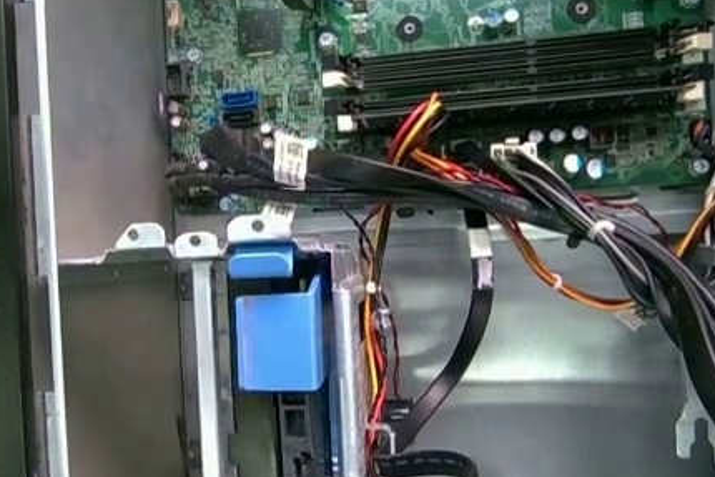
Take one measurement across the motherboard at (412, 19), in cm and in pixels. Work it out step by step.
Actual size: about 24.3 cm
Edge pixels: (165, 19), (707, 19)
Apparent size = 707 - 165 = 542 px
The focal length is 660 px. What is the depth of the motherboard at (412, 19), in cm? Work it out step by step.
Distance from the camera = focal length * actual size / apparent size = 660 * 24.3 / 542 = 29.6 cm
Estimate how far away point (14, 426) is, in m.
0.177
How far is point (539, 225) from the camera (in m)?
0.245
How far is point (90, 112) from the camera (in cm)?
25.2
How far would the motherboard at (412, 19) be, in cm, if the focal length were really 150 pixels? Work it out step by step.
Distance from the camera = focal length * actual size / apparent size = 150 * 24.3 / 542 = 6.7 cm
